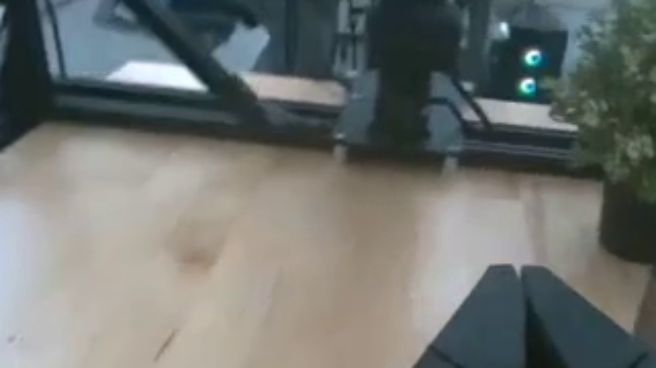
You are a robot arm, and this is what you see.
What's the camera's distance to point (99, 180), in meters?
0.603 meters
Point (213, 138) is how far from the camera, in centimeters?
68.3 centimeters
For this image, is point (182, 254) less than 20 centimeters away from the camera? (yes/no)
no
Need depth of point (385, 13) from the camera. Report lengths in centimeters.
58.7 centimeters
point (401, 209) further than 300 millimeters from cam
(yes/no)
yes
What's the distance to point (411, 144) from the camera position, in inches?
24.9 inches
